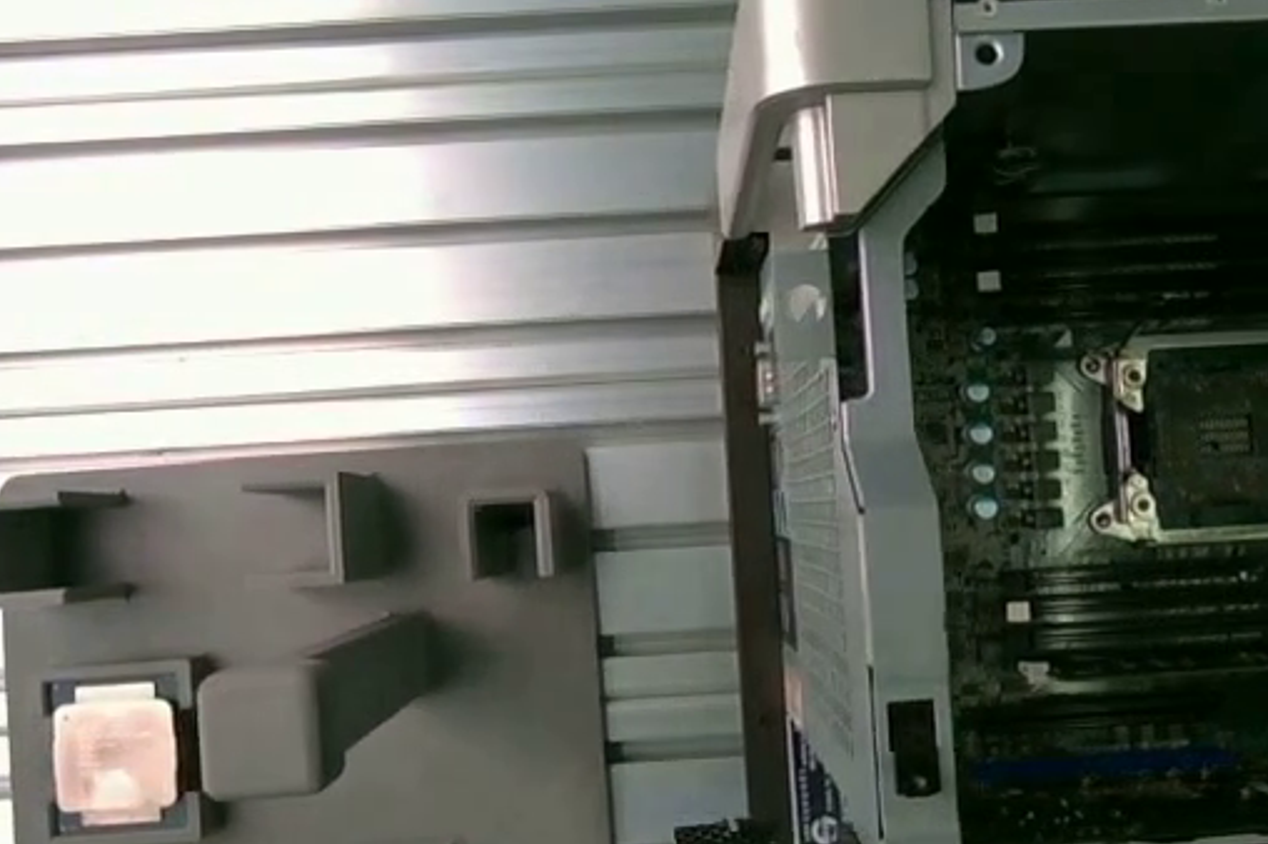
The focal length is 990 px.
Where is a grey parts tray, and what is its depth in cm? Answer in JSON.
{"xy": [305, 685], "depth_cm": 22.7}
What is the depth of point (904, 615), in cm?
20.3
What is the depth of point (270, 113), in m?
0.377
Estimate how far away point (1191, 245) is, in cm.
35.6
